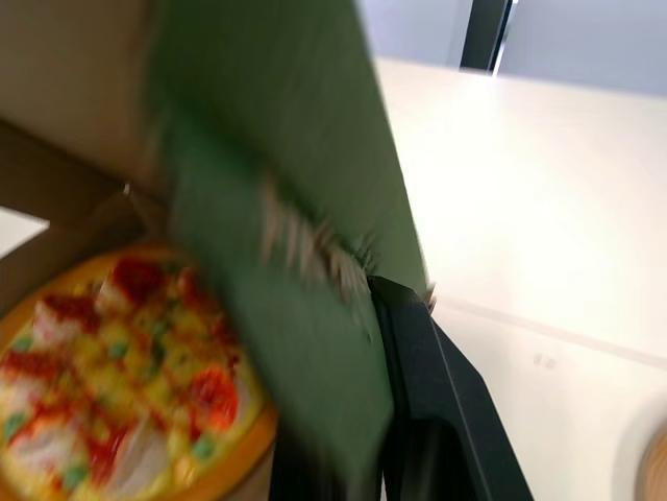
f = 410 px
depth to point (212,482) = 17 centimetres
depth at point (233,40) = 6 centimetres
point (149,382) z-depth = 22 centimetres
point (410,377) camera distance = 6 centimetres
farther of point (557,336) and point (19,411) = point (557,336)
